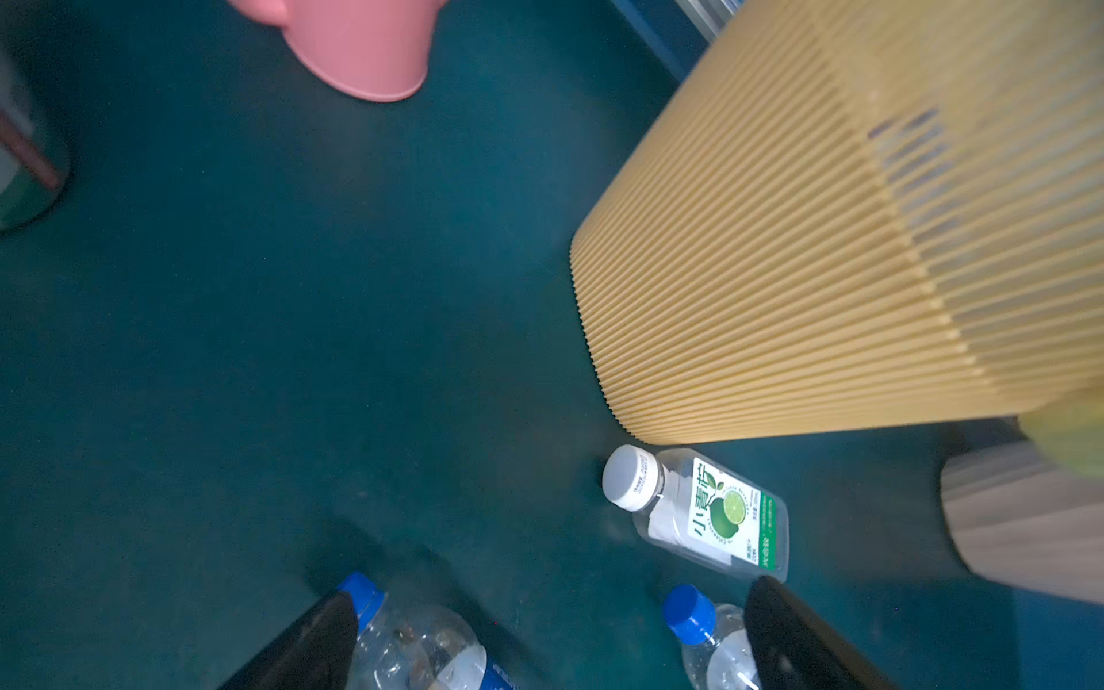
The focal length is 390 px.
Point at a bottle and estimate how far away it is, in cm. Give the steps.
Position in the image: (703, 513)
Opposite edges: (681, 555), (720, 465)
Apparent size = √((720 − 681)² + (555 − 465)²) = 98 px
Actual size ≈ 6.7 cm
Distance from the camera = focal length × actual size ÷ apparent size = 390 × 6.7 ÷ 98 = 26.7 cm
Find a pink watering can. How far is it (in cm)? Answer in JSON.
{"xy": [358, 41], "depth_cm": 23.4}
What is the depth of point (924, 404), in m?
0.15
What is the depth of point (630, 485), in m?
0.24
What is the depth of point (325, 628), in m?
0.08
